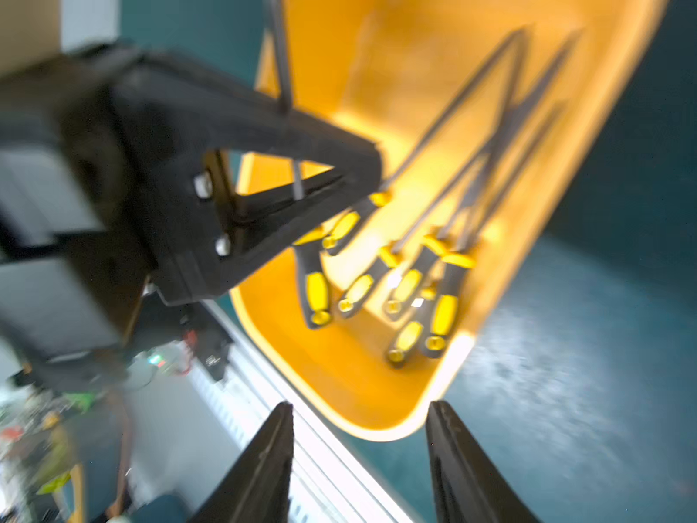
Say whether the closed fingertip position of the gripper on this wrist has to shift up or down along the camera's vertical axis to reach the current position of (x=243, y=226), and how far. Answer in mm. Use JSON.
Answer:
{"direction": "up", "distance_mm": 61}

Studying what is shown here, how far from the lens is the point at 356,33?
0.195 meters

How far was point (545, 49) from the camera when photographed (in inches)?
5.92

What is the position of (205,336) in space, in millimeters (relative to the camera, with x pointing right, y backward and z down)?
(-163, -334, 80)

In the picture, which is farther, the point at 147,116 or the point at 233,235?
the point at 233,235

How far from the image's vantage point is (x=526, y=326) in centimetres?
16.9

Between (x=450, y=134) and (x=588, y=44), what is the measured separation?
70 mm

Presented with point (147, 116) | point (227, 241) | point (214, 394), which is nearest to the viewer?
point (147, 116)

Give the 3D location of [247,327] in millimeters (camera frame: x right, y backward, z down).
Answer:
(-68, -198, 42)

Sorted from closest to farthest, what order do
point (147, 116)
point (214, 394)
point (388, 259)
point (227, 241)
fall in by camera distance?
1. point (147, 116)
2. point (227, 241)
3. point (388, 259)
4. point (214, 394)

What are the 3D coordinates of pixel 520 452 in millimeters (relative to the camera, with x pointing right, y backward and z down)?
(103, -178, 107)

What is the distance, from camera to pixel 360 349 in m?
0.217

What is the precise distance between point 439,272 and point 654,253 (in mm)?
100

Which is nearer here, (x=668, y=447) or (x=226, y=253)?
(x=226, y=253)

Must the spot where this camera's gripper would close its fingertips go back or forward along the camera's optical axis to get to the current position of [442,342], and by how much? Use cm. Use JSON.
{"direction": "forward", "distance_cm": 8.7}

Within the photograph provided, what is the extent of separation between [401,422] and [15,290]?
15.0 centimetres

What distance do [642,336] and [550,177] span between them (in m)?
0.104

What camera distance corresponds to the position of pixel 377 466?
9.28 inches

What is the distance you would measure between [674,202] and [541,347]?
86 mm

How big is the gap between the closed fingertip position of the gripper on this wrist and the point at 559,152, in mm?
111

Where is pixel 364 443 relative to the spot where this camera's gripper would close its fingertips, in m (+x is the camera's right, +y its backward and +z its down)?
(0.013, -0.145, 0.088)

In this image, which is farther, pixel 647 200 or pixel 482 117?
pixel 482 117

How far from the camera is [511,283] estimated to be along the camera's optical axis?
0.170 meters

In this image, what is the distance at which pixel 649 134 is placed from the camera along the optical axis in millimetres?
134

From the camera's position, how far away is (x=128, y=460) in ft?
1.818

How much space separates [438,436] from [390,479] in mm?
189

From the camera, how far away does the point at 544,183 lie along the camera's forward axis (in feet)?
0.338
